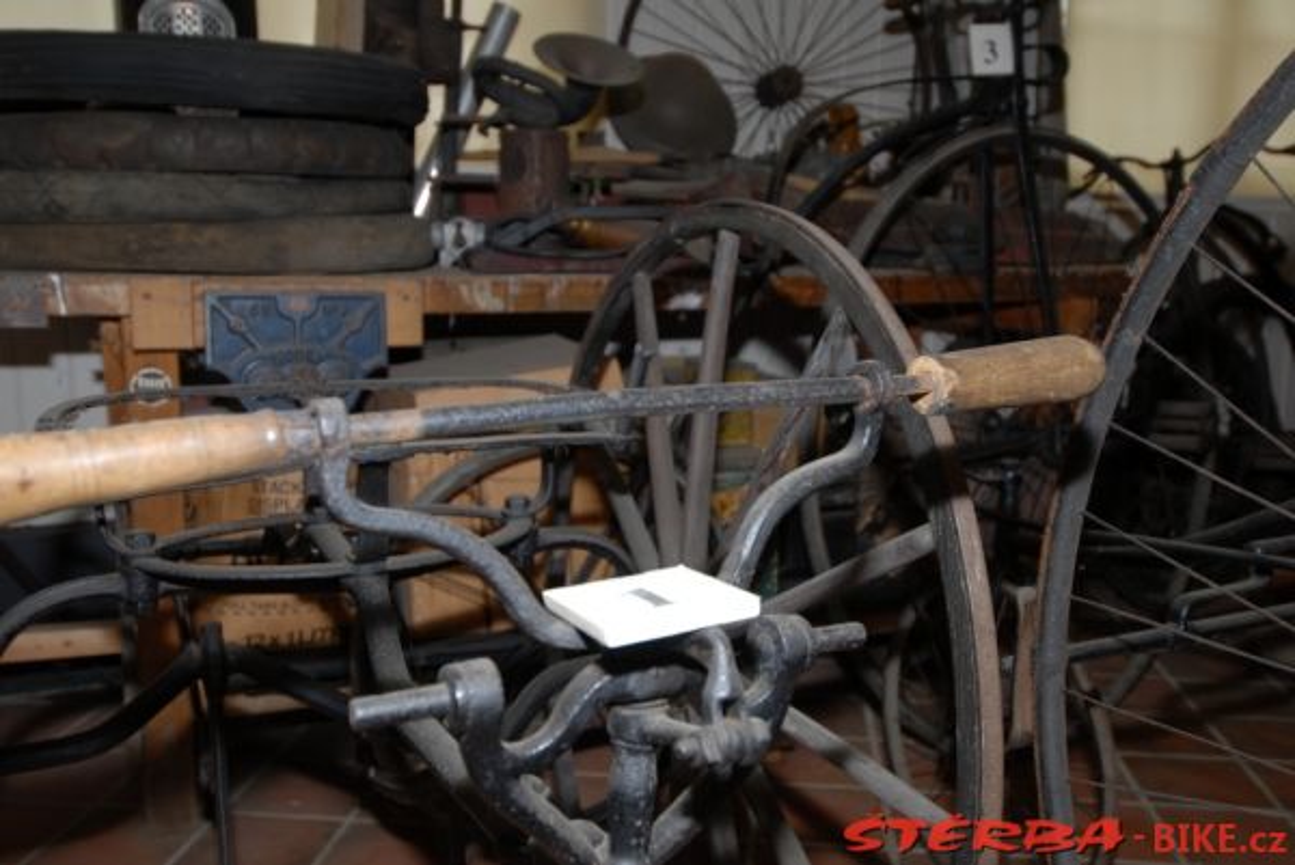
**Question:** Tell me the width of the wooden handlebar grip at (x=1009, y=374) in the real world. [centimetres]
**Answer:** 4.0

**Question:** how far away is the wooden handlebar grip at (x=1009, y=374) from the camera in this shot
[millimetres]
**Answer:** 1226

